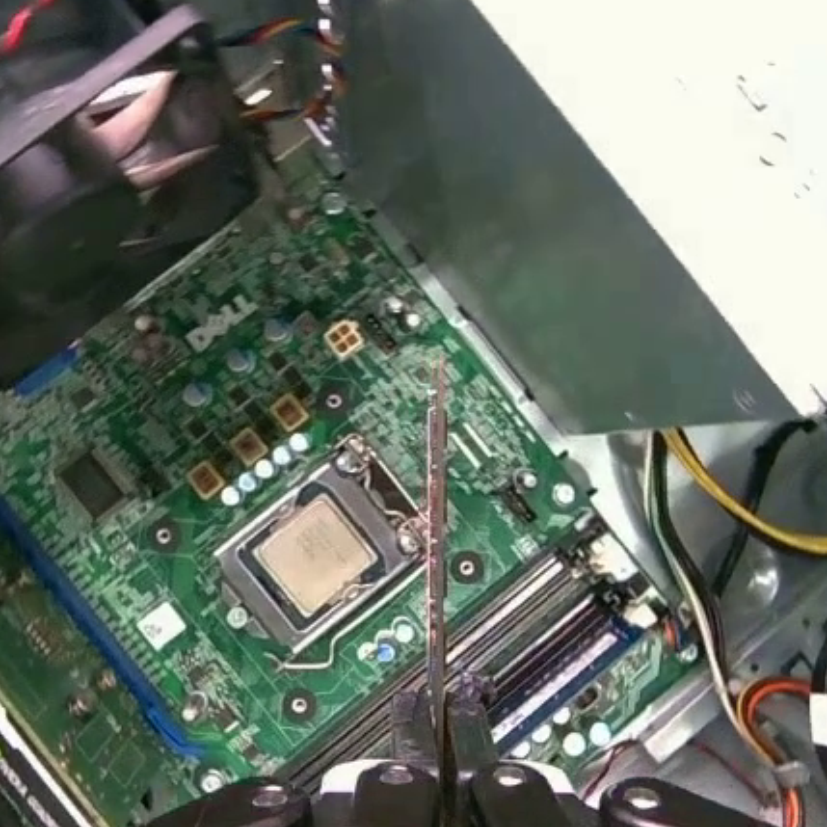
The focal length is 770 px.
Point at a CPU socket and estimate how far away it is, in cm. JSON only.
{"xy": [330, 548], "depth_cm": 26.2}
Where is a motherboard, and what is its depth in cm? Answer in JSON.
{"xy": [143, 569], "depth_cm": 26.4}
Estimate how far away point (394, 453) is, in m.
0.271
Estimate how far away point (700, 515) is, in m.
0.288
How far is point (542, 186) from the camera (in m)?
0.160
